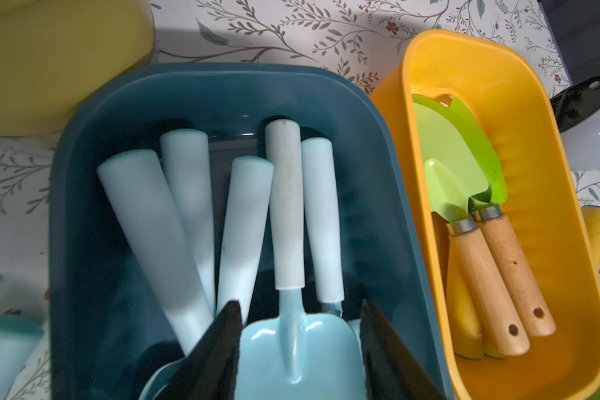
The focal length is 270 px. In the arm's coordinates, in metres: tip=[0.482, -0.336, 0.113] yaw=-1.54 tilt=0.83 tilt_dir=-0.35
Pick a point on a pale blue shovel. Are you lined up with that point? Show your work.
Pale blue shovel: at (297, 340)
Where the gripper would land, going straight down: (258, 289)
Error right in the image ≈ 0.018 m
Error up in the image ≈ -0.023 m
Image right, in the arm's axes = (cos(yaw), sin(yaw)) = (cos(-1.54), sin(-1.54)) = (0.031, -1.000)
Image up, in the arm's axes = (-sin(yaw), cos(yaw)) = (1.000, 0.031)
Move = error right × image right + error up × image up = 0.018 × (0.031, -1.000) + (-0.023) × (1.000, 0.031) = (-0.022, -0.019) m
New position = tip + move = (0.482, -0.336) + (-0.022, -0.019) = (0.460, -0.355) m
Length of the move = √((-0.022)² + (-0.019)²) = 0.029 m
Lined up (within 0.02 m)? 0.029 ≥ 0.02, so no
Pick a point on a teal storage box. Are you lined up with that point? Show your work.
Teal storage box: at (207, 74)
Where the gripper would land, going straight down: (258, 289)
Error right in the image ≈ -0.039 m
Error up in the image ≈ 0.097 m
Image right, in the arm's axes = (cos(yaw), sin(yaw)) = (cos(-1.54), sin(-1.54)) = (0.031, -1.000)
Image up, in the arm's axes = (-sin(yaw), cos(yaw)) = (1.000, 0.031)
Move = error right × image right + error up × image up = -0.039 × (0.031, -1.000) + 0.097 × (1.000, 0.031) = (0.096, 0.042) m
New position = tip + move = (0.482, -0.336) + (0.096, 0.042) = (0.578, -0.294) m
Length of the move = √(0.096² + 0.042²) = 0.105 m
Lined up (within 0.02 m)? 0.105 ≥ 0.02, so no
